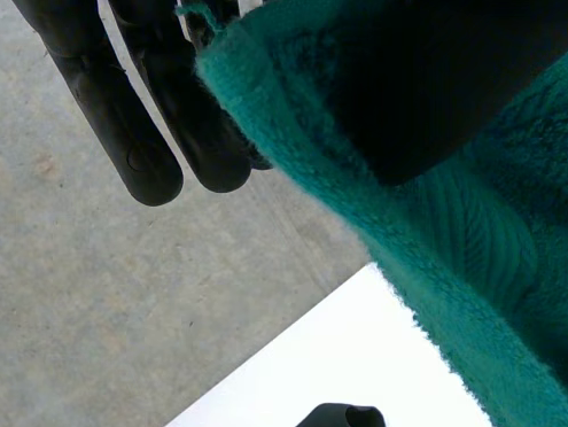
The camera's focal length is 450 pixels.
Relative to the camera, the surface at (84, 141) sits at a depth of 62 centimetres.
The surface at (9, 366) lies at roughly 60 centimetres from the camera.
The range from the camera to the surface at (124, 228) is 64 centimetres.
The 3D distance between the surface at (77, 208) and the surface at (107, 227) comes to 5 centimetres.
The surface at (77, 208) is at a depth of 62 centimetres.
The surface at (202, 238) lies at roughly 69 centimetres from the camera.
